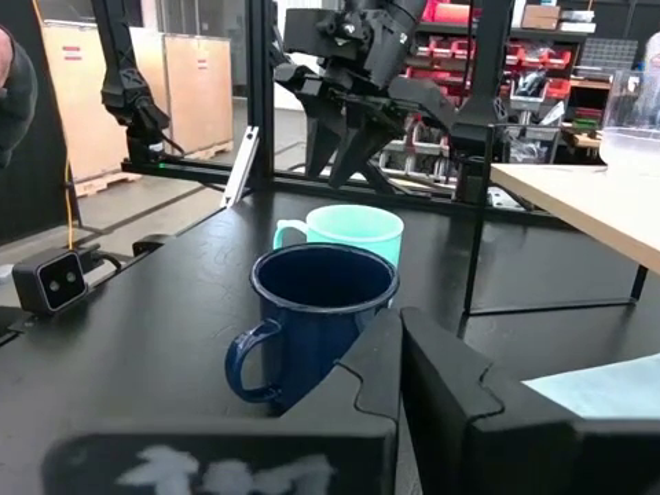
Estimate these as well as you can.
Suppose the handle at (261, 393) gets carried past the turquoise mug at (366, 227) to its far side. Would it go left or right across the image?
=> right
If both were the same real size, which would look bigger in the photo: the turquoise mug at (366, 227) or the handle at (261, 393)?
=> the handle
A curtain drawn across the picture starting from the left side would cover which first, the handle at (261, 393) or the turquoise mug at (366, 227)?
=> the handle
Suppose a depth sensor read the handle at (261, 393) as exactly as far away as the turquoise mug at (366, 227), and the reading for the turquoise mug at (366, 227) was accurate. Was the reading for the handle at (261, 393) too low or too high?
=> too high
